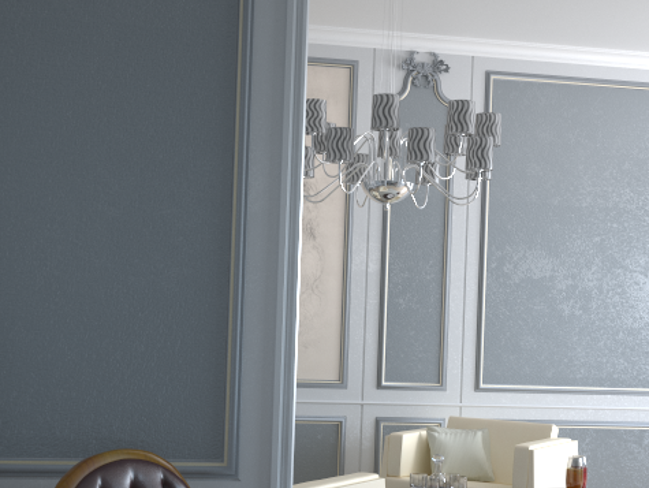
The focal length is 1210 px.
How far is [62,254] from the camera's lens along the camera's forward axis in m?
2.85

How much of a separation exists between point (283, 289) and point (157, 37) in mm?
683

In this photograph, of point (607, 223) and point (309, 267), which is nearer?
point (309, 267)

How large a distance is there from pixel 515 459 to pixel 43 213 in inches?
141

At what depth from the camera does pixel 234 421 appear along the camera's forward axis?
115 inches

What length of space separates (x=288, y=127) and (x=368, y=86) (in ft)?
13.1

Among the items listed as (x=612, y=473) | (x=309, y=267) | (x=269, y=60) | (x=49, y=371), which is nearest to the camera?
(x=49, y=371)

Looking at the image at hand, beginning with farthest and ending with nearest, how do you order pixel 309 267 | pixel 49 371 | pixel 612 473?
pixel 612 473 > pixel 309 267 > pixel 49 371

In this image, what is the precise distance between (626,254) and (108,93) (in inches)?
196

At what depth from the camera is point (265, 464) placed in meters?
2.96

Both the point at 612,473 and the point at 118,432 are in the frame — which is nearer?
the point at 118,432

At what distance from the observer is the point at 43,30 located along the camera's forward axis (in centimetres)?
287

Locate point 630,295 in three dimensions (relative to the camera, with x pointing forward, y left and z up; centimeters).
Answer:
(731, -179, -31)

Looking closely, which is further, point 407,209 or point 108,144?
point 407,209

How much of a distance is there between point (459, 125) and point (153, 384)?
256 centimetres

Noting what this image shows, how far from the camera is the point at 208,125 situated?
2964mm

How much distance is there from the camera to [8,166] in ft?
9.28

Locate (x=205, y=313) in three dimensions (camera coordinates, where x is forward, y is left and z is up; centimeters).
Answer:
(294, 29, -17)

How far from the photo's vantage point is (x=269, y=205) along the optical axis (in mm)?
2997

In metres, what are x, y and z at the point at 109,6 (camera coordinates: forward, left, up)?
(2.91, 0.52, 0.57)

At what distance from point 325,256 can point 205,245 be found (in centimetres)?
388

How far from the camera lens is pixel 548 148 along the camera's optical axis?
7.21 m

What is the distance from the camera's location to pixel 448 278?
7.00m
